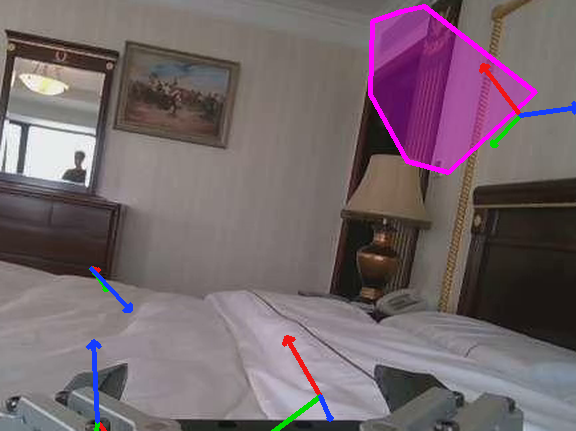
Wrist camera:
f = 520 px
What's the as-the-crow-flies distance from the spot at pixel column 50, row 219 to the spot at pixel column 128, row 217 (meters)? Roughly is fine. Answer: About 0.7 m
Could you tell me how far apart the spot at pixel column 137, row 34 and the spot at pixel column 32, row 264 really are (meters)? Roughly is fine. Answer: About 1.7 m
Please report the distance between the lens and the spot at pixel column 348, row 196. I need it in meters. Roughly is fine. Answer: About 3.9 m
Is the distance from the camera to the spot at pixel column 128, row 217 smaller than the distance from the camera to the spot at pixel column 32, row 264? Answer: No
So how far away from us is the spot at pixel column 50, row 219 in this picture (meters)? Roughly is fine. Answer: About 3.0 m
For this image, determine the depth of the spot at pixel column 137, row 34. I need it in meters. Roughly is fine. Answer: About 3.6 m
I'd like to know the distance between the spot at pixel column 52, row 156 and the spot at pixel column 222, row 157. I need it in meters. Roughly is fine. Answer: About 1.2 m
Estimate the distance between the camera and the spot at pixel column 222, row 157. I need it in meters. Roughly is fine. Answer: About 3.8 m
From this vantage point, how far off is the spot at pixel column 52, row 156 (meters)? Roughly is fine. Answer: About 3.5 m
